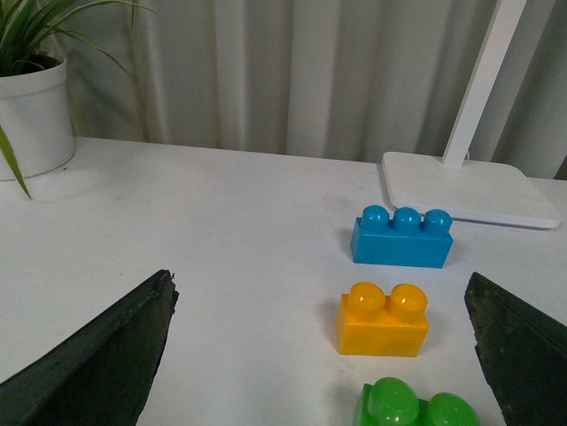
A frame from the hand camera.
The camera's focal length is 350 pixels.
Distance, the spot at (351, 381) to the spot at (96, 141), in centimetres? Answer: 55.2 centimetres.
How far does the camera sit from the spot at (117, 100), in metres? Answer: 0.646 metres.
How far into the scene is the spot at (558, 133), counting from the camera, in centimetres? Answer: 57.9 centimetres.
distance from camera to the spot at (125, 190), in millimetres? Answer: 474 millimetres.
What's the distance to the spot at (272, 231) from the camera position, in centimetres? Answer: 41.9 centimetres.
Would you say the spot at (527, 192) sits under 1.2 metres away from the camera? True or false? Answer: True.
